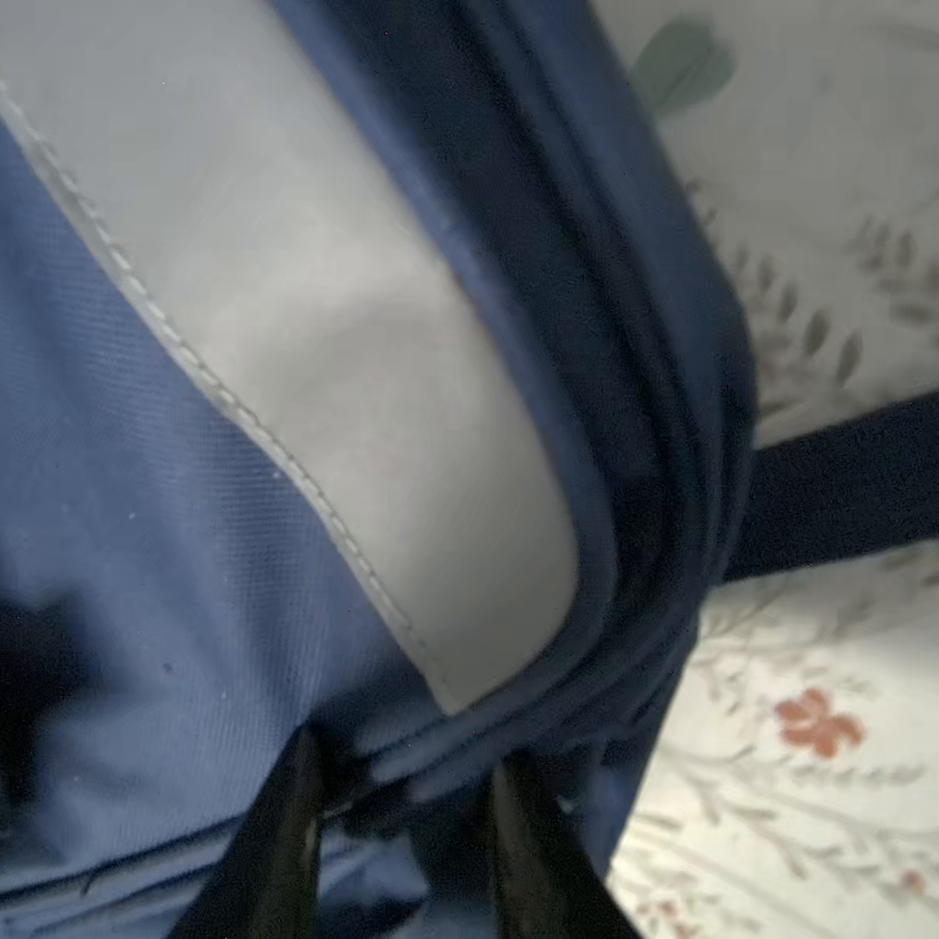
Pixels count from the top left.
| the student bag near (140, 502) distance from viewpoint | 92 mm |
